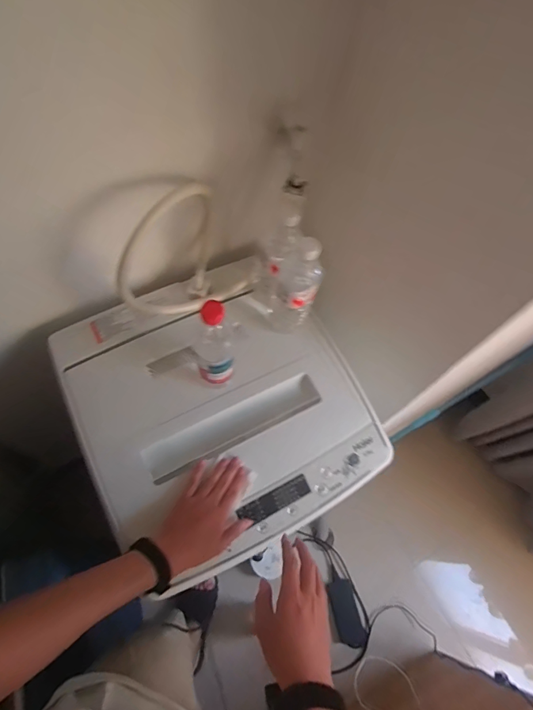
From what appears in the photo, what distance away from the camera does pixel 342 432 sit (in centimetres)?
73.9

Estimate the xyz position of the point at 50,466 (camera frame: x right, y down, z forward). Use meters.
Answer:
(-0.554, 0.285, 1.043)

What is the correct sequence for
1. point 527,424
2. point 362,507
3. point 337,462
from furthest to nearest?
point 362,507 → point 527,424 → point 337,462

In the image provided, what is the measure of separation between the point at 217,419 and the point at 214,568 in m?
0.232

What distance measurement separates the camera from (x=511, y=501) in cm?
154.9

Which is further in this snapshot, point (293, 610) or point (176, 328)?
point (176, 328)

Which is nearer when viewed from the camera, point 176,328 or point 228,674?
point 176,328

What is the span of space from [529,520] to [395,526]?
0.467 meters

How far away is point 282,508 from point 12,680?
401 millimetres

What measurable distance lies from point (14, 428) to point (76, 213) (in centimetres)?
58.3

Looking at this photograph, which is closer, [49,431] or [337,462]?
[337,462]

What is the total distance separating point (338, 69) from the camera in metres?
0.607

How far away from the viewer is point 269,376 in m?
0.752

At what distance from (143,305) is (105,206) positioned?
0.604 ft

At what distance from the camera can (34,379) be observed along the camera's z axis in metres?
0.888

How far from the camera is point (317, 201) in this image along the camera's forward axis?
702 mm

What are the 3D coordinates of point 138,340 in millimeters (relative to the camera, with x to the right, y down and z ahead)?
(-242, -28, 765)

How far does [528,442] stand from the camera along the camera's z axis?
1391 mm

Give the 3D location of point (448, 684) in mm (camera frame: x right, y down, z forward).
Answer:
(485, 884, 1138)

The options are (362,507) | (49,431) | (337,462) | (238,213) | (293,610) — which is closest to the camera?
(293,610)

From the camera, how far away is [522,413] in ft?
4.382

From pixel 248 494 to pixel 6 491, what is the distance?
697 millimetres

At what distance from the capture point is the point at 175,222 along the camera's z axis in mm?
742
